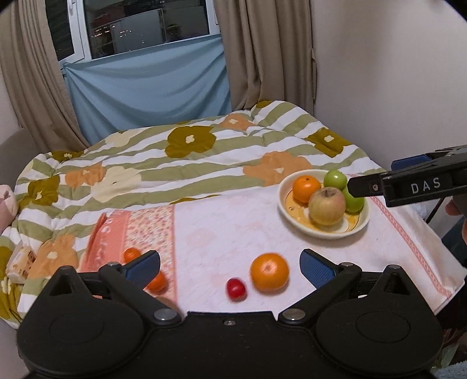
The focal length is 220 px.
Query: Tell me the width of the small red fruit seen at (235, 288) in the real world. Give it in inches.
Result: My estimate is 1.1 inches.
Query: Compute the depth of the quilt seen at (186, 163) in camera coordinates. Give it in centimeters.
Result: Depth: 92.1 centimeters.
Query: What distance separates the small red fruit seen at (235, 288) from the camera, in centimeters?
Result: Around 29.6 centimeters.
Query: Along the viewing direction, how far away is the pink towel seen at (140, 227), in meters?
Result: About 0.435 meters.
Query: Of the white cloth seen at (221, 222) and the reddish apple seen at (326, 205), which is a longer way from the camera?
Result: It would be the white cloth.
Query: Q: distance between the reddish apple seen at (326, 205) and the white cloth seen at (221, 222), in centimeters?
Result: Approximately 20.0 centimeters.
